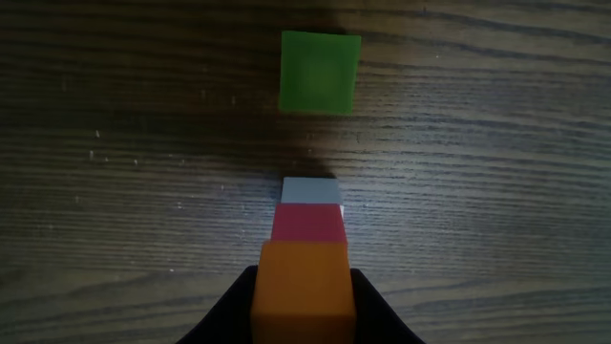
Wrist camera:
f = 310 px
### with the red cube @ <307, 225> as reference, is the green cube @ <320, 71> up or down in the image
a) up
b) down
a

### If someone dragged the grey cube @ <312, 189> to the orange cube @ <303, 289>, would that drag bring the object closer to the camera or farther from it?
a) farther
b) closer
b

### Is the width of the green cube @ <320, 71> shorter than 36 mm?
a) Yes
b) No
a

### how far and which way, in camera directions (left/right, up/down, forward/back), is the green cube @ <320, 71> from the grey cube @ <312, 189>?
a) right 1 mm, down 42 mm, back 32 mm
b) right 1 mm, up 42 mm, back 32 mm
b

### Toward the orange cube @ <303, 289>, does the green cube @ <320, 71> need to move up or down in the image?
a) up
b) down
b

